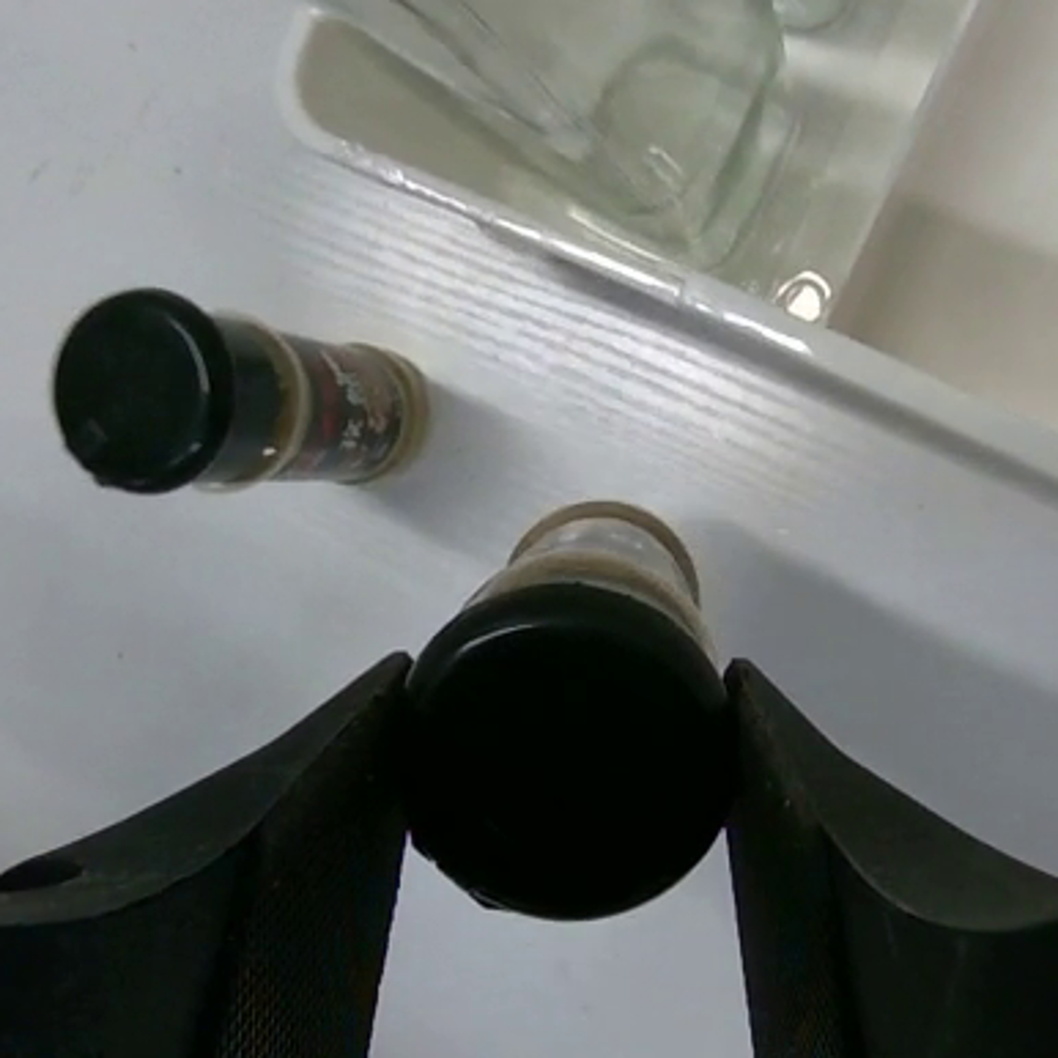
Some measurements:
The real width of the small dark black-capped jar at (176,396) is roughly 4 cm.
